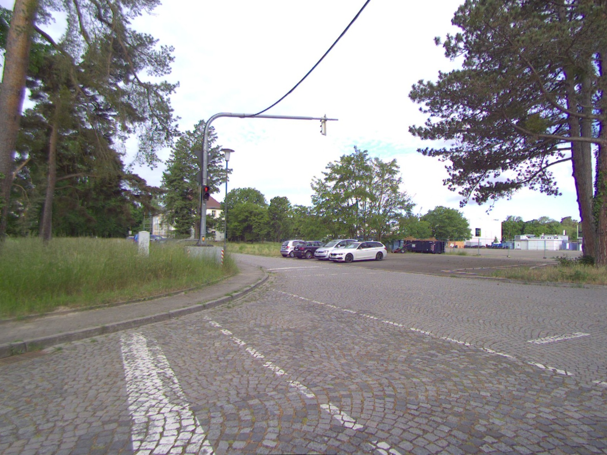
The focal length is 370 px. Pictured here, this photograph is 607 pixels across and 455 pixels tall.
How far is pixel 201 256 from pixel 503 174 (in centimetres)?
1840

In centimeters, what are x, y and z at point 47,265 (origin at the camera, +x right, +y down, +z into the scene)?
(-565, 82, 819)

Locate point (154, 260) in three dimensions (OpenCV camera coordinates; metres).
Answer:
(-4.15, 0.89, 10.36)

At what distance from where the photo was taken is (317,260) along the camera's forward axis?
82.9ft

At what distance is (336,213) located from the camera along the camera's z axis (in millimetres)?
35553

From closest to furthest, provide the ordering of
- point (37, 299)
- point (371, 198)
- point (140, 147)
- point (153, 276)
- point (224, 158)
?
point (37, 299)
point (153, 276)
point (140, 147)
point (224, 158)
point (371, 198)

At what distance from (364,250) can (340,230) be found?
28.3 ft

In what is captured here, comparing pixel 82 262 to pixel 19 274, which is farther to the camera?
pixel 82 262

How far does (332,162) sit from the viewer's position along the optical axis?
39.7 m

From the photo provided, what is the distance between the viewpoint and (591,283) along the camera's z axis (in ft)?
45.0

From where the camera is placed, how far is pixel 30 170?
62961 millimetres

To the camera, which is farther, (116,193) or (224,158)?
(116,193)

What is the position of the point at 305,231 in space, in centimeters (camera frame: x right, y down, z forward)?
(24, 41, 3876)

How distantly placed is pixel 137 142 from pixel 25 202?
6499 centimetres

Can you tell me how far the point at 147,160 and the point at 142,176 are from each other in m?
16.7

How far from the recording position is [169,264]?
10.8m

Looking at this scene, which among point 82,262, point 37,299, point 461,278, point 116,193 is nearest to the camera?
point 37,299

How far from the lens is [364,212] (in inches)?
1480

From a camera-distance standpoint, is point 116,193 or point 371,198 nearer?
point 116,193

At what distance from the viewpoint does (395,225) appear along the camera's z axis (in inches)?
1455

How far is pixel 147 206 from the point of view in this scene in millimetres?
27010

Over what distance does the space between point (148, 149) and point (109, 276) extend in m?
4.60

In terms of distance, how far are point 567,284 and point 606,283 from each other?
1333 millimetres
